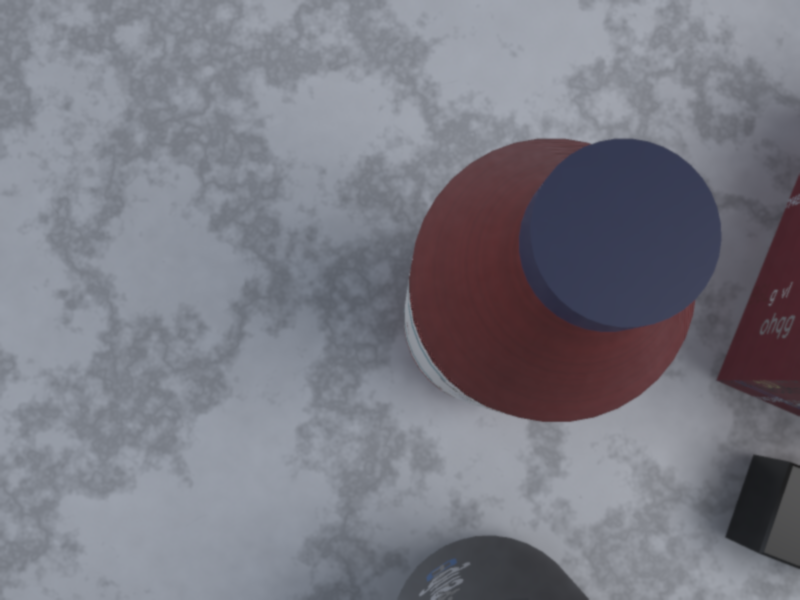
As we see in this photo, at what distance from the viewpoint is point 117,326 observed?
1.124 ft

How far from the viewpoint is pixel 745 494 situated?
1.089 ft

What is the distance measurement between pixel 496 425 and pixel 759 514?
3.88 inches

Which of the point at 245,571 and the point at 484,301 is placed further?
the point at 245,571

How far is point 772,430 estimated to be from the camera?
0.341m

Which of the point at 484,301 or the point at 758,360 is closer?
the point at 484,301

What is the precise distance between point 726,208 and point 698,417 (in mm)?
83

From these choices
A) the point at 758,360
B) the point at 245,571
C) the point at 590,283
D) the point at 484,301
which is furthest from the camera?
the point at 245,571

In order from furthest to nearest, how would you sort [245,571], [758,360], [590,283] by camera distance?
[245,571]
[758,360]
[590,283]

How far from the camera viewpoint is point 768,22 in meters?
0.355

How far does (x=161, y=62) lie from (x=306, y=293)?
0.110m

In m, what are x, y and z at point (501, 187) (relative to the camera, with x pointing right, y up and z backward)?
(0.021, 0.023, -0.179)

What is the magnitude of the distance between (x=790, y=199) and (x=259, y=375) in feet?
0.717

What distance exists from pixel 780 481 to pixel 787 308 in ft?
0.199

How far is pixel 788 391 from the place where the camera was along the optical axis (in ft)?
0.976

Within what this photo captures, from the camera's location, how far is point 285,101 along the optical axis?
1.152 feet

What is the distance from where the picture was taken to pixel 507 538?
1.079 ft

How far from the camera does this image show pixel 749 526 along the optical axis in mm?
319

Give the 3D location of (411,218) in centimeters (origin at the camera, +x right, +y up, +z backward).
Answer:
(0.5, 3.2, -34.7)

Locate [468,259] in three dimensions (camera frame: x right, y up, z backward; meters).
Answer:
(0.014, 0.008, -0.177)

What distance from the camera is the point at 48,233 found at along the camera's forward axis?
34.6 cm

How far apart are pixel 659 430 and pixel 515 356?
18.5 cm

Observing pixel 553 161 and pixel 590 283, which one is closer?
pixel 590 283
